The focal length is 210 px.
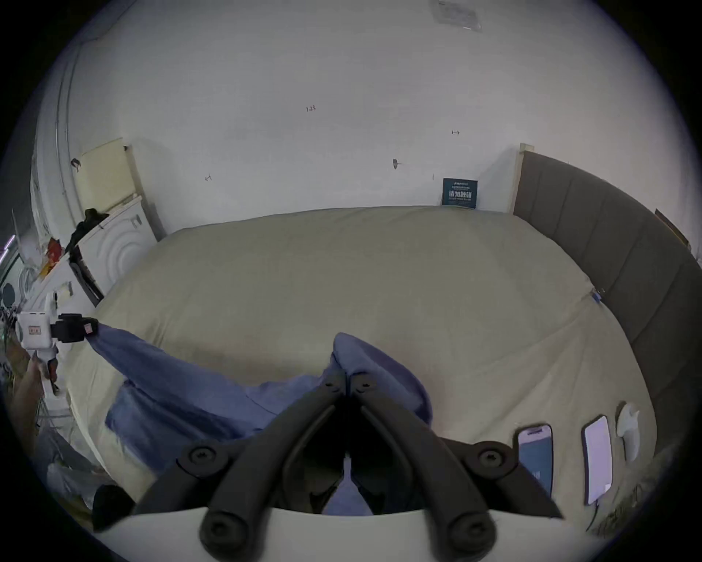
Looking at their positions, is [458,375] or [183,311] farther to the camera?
[183,311]

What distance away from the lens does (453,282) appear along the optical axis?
426mm

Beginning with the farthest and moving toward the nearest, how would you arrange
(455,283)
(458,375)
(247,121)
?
(247,121), (455,283), (458,375)

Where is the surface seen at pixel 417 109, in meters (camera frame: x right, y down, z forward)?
(0.272, -0.703, 0.631)

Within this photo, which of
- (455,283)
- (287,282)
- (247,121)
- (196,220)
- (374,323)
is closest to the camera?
(374,323)

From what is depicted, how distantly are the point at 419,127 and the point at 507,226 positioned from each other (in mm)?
532

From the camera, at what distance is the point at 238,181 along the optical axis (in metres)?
0.888

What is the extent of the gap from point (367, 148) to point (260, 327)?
80.0 cm

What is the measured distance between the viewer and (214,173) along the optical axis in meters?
0.857

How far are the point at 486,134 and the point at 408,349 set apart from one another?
0.963 meters

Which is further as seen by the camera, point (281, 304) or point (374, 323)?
point (281, 304)

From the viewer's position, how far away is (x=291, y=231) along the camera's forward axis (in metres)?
0.742

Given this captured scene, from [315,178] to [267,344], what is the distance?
780 mm

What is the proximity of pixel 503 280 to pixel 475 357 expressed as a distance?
0.757 feet

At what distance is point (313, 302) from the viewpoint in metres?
0.426

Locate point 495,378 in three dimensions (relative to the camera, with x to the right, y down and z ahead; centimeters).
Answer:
(22.5, 15.0, 25.0)

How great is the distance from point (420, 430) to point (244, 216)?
1.206 meters

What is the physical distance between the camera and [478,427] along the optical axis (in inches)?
7.97

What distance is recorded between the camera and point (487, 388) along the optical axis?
241 mm

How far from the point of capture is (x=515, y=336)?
293 mm

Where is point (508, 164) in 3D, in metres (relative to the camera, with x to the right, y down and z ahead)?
(0.745, -0.551, 0.693)

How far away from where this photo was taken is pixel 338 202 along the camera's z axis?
0.934 m

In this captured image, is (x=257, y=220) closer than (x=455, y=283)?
No
